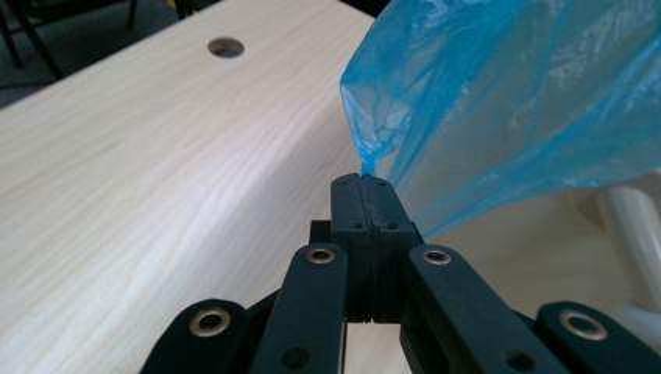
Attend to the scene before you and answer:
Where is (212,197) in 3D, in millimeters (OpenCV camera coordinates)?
(-117, 10, 336)

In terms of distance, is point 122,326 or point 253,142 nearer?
point 122,326

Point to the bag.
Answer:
(513, 102)

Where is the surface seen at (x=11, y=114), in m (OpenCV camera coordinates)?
(-0.330, -0.075, 0.347)

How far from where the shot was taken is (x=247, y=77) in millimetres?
446

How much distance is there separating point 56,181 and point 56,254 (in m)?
0.077

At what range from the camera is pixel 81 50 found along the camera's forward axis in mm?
1284

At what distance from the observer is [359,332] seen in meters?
0.288

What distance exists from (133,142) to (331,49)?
1.029 feet

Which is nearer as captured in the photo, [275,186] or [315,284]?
[315,284]

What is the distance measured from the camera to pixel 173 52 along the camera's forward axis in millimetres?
449

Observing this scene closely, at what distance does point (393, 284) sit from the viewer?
84 millimetres

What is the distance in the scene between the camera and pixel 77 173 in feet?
1.061

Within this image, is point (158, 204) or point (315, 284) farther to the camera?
point (158, 204)

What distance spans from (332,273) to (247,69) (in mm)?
441

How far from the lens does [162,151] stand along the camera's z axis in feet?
1.166

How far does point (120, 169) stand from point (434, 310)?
358 mm

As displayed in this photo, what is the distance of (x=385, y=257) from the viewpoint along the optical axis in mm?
82
